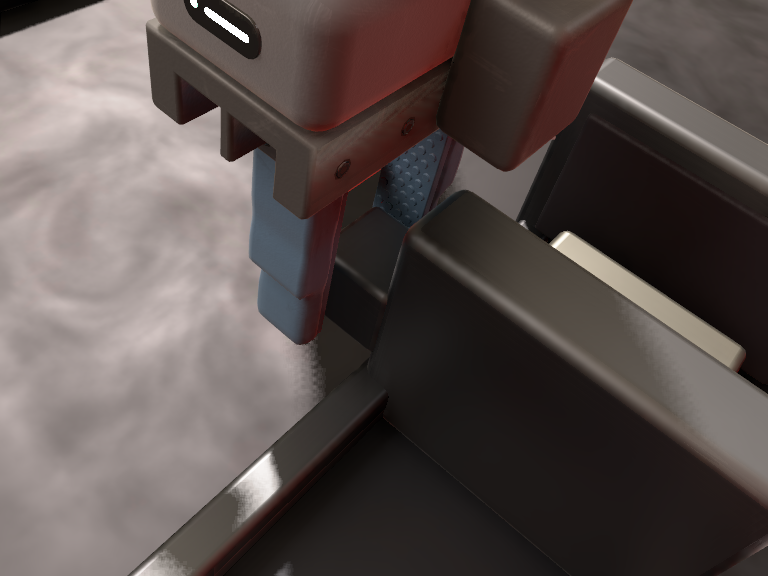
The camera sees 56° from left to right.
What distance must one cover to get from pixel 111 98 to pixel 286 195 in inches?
10.77

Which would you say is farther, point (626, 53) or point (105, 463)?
point (626, 53)

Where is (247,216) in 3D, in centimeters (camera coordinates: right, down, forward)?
(-6.4, -3.3, 33.9)

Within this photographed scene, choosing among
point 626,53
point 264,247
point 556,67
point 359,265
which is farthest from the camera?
point 626,53

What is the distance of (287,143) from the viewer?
0.13 metres

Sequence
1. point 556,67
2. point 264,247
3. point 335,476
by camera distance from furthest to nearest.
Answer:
1. point 335,476
2. point 264,247
3. point 556,67

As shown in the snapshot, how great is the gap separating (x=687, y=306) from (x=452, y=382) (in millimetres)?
112

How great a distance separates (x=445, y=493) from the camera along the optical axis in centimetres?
24.2

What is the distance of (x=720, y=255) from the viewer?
0.25 meters

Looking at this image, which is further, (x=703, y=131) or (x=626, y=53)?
(x=626, y=53)

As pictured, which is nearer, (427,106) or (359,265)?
(427,106)

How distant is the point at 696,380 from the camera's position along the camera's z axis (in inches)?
6.88

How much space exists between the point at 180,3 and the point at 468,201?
0.10m

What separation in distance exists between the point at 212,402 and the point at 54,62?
0.734ft

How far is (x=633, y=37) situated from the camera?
50.4 cm

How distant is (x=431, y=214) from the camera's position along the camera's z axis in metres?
0.20

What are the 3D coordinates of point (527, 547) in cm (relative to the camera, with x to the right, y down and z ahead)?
(4.7, 8.5, 23.6)

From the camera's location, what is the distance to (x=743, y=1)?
22.40 inches

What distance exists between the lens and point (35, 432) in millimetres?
257

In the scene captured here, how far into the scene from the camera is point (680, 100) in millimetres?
251

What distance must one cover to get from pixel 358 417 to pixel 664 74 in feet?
1.20

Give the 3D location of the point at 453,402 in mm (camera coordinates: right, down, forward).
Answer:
(21, 35, 218)
